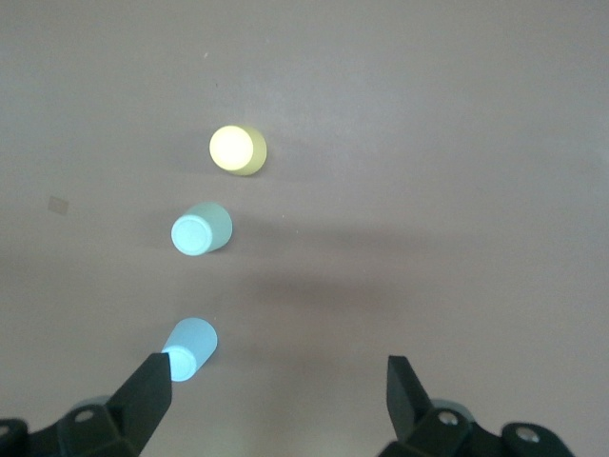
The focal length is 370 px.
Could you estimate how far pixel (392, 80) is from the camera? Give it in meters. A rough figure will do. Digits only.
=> 0.54
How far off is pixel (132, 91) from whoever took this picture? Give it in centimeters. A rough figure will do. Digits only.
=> 54
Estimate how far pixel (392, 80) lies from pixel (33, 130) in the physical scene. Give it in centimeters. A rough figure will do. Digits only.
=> 54
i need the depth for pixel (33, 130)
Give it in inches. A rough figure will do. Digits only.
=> 22
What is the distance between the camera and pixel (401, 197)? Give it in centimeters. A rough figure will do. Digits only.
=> 56
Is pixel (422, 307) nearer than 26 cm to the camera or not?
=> No.
